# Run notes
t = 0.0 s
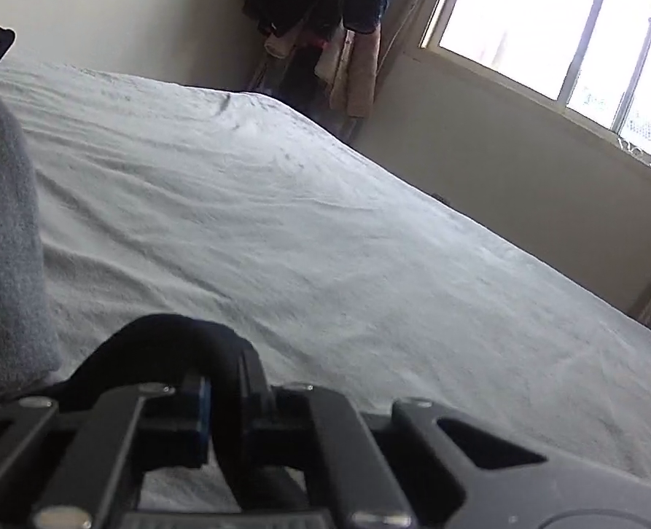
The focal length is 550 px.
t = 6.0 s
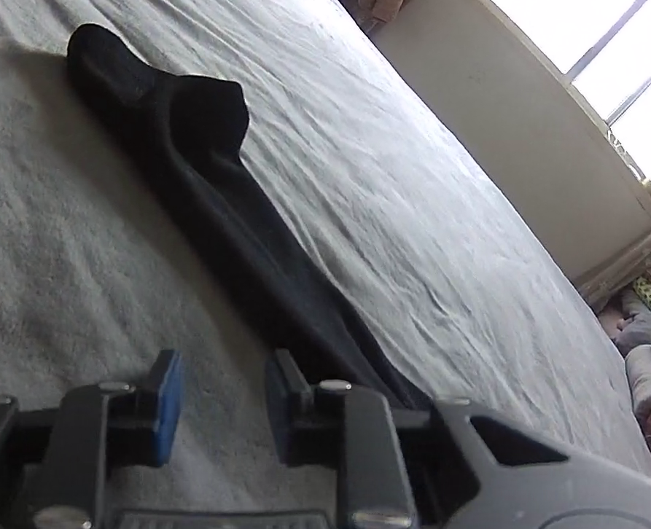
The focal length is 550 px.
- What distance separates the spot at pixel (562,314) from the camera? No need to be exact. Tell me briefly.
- Estimated at 0.9 m.
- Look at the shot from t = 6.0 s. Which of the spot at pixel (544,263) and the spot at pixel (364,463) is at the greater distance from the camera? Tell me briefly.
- The spot at pixel (544,263), I'd say.
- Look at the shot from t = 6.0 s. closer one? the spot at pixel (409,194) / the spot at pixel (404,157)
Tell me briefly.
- Looks like the spot at pixel (409,194).
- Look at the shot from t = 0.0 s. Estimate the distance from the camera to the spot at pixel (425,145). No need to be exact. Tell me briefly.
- 2.3 m from the camera.
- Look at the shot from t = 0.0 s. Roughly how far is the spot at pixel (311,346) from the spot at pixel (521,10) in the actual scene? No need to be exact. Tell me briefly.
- They're about 2.4 m apart.
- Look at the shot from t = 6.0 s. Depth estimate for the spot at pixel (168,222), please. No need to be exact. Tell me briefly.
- About 0.2 m from the camera.
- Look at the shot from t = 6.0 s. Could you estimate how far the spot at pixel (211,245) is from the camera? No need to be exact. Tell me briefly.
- Estimated at 0.2 m.
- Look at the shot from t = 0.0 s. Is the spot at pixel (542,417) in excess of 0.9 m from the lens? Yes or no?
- no
